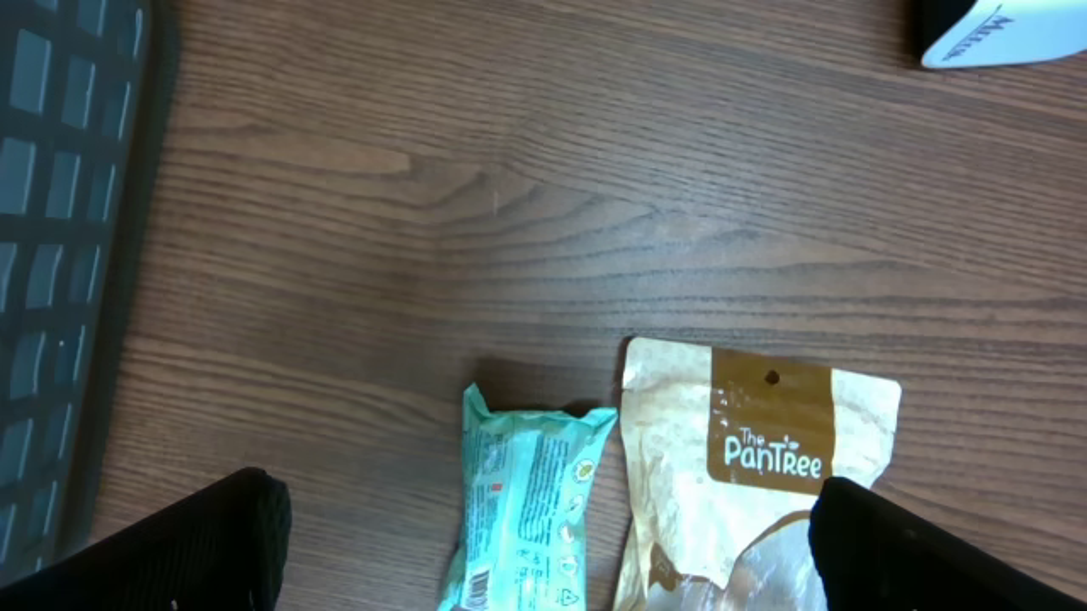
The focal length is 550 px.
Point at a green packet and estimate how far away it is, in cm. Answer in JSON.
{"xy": [530, 450], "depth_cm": 26.8}
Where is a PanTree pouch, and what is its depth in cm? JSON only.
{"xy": [749, 425], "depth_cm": 27.5}
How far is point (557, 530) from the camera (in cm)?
27.7
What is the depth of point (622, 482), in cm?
30.2
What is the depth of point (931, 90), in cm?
29.1
